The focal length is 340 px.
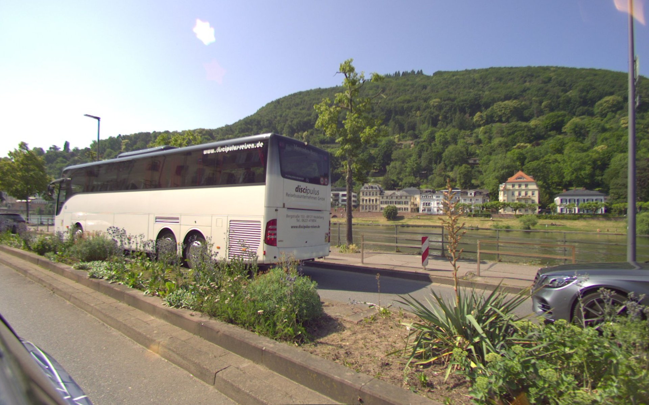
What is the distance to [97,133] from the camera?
20371 mm

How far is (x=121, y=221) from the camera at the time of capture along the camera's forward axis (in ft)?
36.7

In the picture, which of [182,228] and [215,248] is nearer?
[215,248]

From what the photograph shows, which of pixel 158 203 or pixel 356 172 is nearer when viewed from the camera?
pixel 158 203

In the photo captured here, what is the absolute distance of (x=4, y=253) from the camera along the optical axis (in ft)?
32.8

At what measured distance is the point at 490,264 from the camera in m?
10.9

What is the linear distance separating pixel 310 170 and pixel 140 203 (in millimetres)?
5913

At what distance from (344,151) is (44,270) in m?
9.11

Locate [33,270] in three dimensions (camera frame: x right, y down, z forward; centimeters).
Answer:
(-637, 149, 752)

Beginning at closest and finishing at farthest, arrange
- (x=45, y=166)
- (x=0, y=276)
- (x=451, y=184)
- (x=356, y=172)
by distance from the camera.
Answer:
(x=451, y=184)
(x=0, y=276)
(x=356, y=172)
(x=45, y=166)

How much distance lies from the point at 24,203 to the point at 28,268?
1328 inches

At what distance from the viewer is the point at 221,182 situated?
8.35m

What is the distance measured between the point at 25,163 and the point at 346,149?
115ft

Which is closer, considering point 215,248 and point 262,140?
point 262,140

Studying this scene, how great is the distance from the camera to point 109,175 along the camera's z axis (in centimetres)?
1372

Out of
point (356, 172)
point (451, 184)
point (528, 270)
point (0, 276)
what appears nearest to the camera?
point (451, 184)

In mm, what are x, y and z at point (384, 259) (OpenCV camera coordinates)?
(2236, 1964, 11655)

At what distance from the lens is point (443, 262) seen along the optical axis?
36.9 ft

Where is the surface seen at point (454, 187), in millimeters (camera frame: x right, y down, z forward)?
(1254, -129, 3129)

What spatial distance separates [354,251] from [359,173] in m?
2.96

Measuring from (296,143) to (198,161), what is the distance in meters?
3.47

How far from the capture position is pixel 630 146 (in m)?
6.96

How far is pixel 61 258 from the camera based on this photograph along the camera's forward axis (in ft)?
30.2
